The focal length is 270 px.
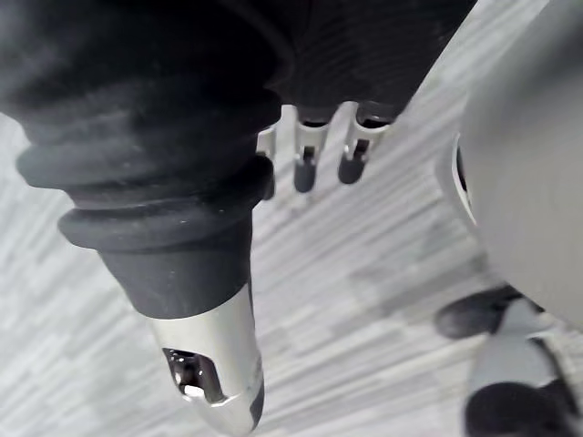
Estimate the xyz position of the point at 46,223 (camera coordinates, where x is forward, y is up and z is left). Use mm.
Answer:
(865, 18, 756)

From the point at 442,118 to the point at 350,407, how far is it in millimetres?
567

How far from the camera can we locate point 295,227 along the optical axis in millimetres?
568

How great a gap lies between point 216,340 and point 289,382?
2.019 ft

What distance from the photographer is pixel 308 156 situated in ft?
0.562

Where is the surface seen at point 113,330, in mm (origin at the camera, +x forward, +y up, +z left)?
(791, -291, 495)

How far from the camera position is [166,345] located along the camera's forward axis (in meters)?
0.065

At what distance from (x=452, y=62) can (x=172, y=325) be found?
0.576 m

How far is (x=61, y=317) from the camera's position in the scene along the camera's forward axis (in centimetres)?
87.2

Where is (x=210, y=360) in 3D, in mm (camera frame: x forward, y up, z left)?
(67, -32, 18)

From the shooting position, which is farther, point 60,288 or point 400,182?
point 60,288

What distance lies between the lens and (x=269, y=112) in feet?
0.202

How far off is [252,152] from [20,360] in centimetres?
141.2

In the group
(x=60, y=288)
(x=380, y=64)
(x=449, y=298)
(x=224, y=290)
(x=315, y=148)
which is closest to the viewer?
(x=224, y=290)

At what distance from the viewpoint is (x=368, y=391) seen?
53.7 cm

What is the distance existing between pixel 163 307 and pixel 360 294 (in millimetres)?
515

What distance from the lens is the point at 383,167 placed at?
502 mm

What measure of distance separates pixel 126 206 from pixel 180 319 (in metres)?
0.027

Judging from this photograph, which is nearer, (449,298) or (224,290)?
(224,290)

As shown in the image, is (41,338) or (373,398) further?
(41,338)

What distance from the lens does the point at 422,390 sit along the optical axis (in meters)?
0.502

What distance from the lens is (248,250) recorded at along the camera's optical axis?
0.232ft

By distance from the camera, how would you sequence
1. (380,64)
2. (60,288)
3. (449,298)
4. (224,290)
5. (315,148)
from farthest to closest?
(60,288)
(449,298)
(315,148)
(380,64)
(224,290)
